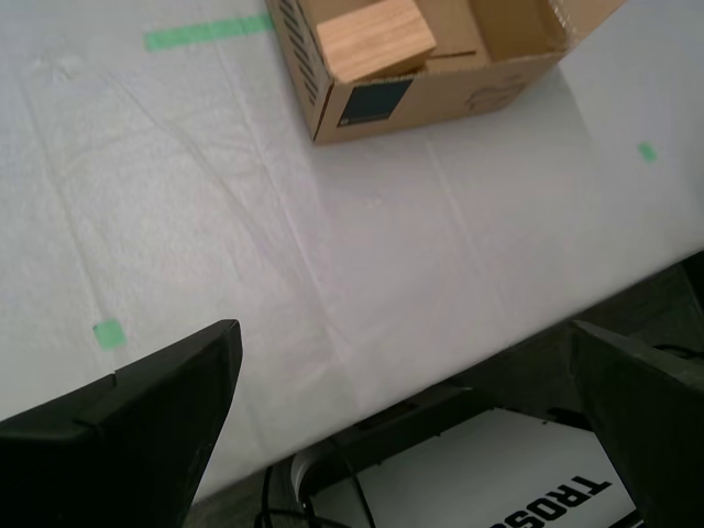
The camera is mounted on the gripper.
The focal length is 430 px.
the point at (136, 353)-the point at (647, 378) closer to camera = the point at (647, 378)
